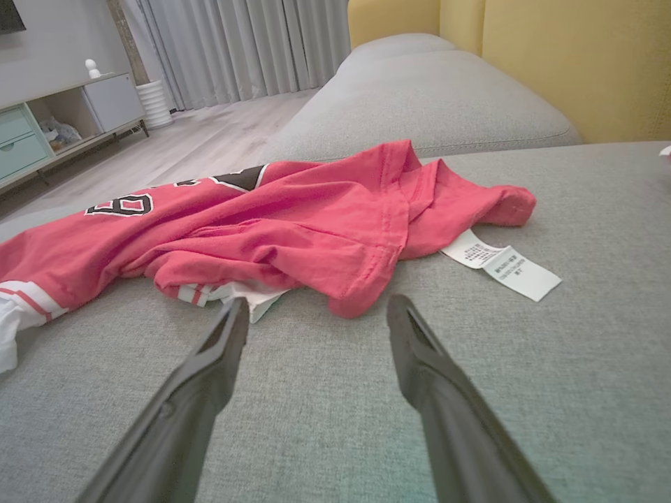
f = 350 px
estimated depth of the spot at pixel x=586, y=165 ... 324 mm
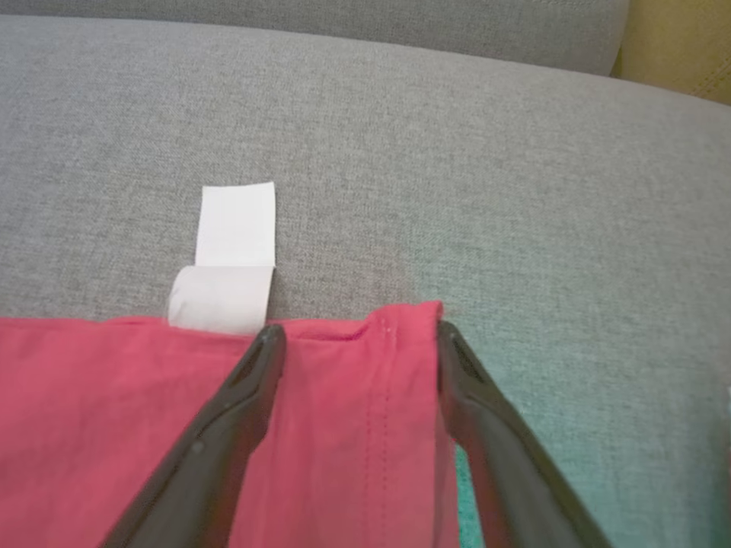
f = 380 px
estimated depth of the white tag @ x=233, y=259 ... 120 mm
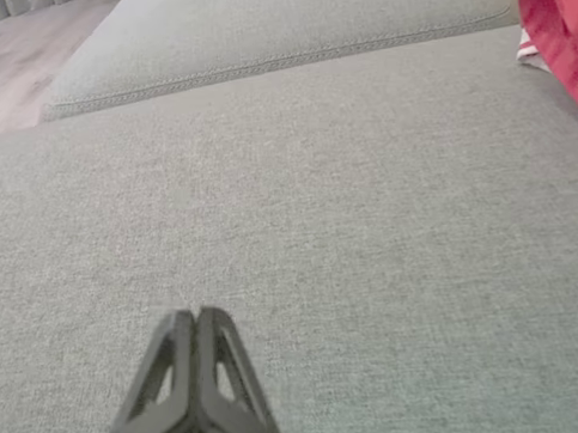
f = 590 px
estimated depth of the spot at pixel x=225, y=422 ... 74 mm
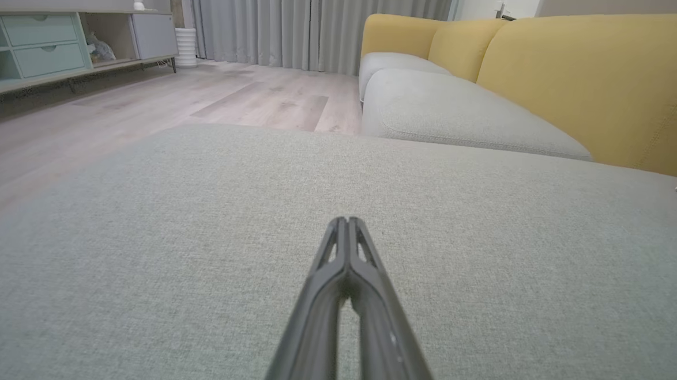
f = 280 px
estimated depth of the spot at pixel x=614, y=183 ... 368 mm
